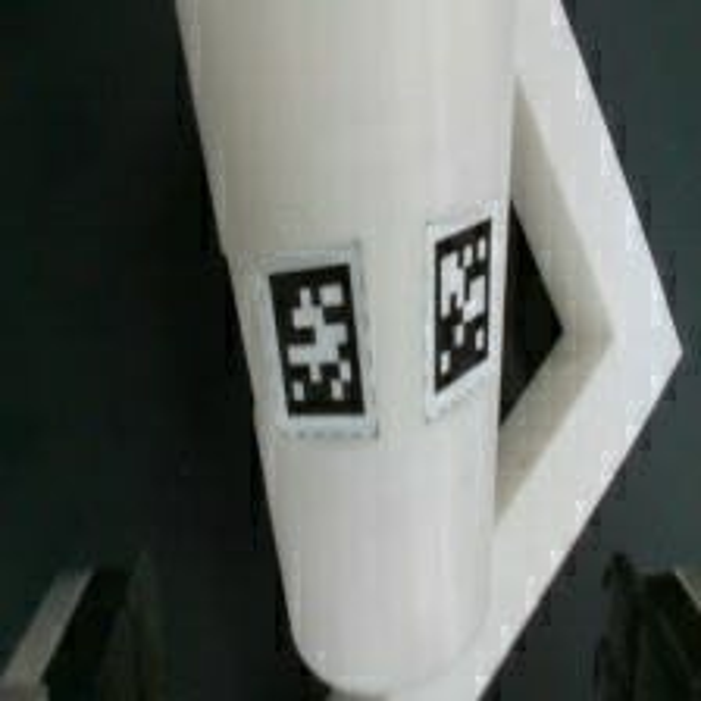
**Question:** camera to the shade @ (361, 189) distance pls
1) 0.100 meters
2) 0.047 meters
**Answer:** 1)

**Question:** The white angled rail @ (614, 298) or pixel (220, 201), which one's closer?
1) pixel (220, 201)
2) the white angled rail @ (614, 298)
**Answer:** 1)

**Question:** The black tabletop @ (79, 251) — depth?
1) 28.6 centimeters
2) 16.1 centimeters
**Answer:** 2)

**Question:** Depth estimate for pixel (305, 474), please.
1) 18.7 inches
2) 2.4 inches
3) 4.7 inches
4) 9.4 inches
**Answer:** 3)

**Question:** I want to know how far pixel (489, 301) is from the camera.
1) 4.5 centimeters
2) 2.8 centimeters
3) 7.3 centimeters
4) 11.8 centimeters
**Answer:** 4)

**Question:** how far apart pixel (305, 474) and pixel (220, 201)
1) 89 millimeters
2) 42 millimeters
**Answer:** 2)

